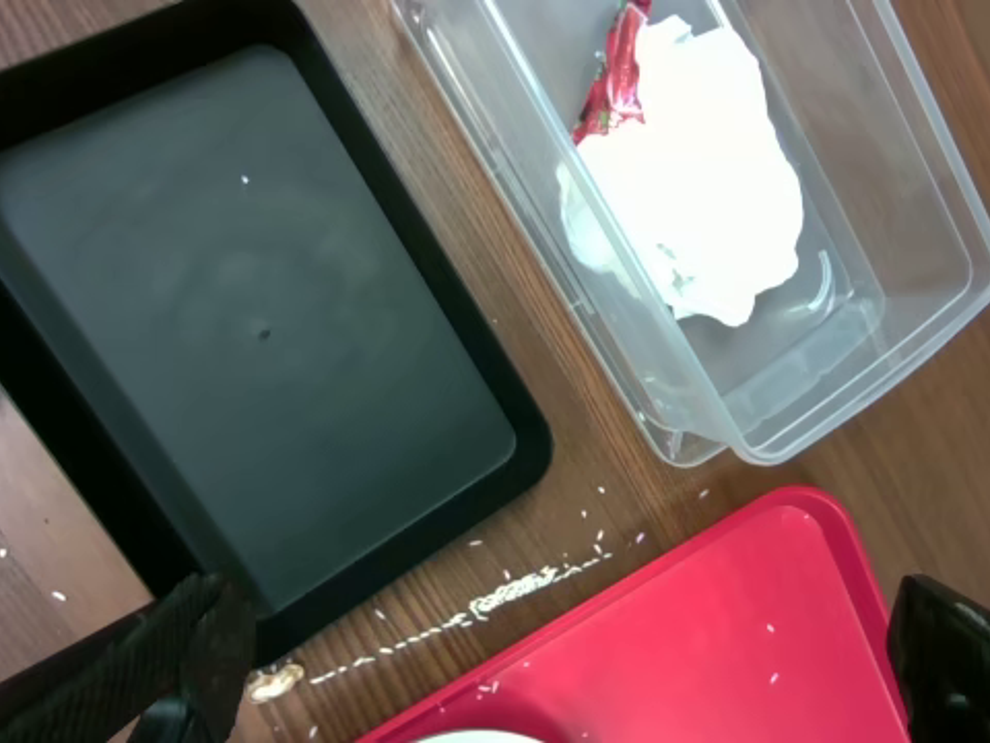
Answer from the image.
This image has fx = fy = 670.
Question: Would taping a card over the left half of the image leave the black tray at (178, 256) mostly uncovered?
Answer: no

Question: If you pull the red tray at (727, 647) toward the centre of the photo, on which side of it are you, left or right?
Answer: left

